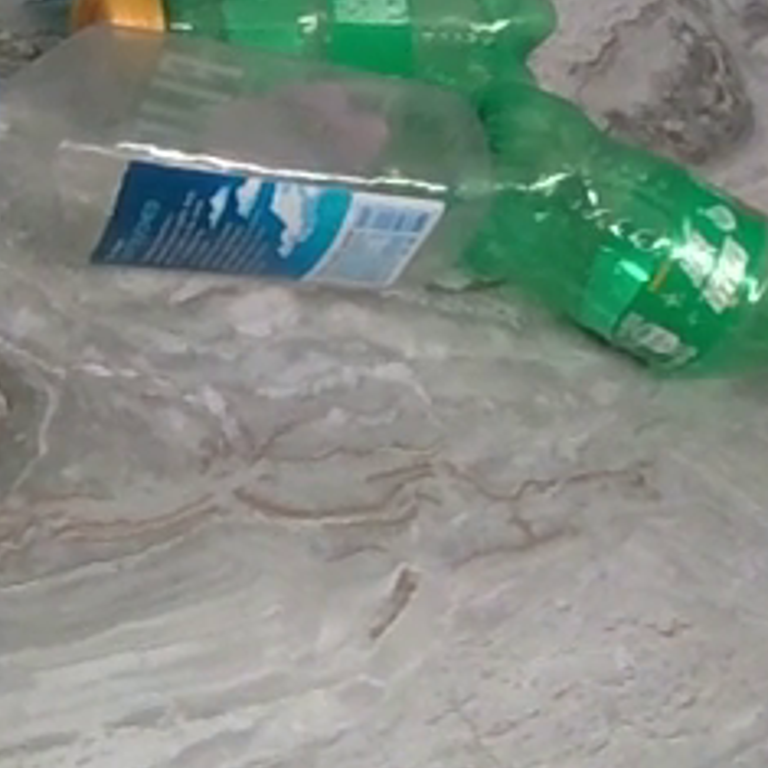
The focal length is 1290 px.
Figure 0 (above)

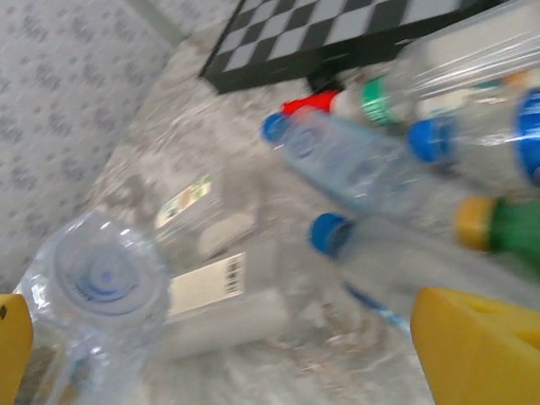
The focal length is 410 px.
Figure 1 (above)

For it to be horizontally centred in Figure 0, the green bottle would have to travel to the left.
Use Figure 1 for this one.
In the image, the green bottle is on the right.
